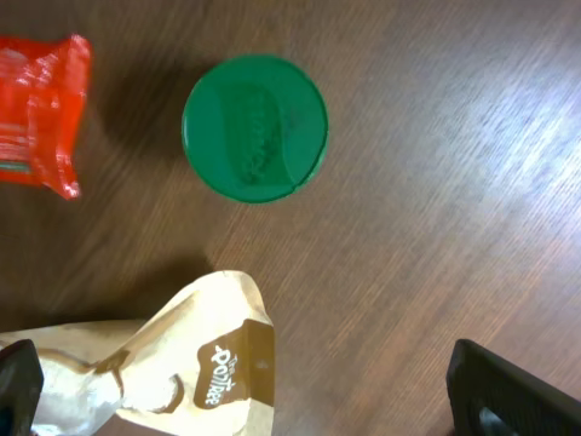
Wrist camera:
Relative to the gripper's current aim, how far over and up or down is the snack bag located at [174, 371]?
Left: 4.5 cm, down: 11.0 cm
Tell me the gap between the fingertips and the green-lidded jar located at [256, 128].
About 10.8 cm
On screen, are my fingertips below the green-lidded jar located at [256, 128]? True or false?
True
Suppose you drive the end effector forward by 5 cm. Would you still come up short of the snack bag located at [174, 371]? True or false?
True
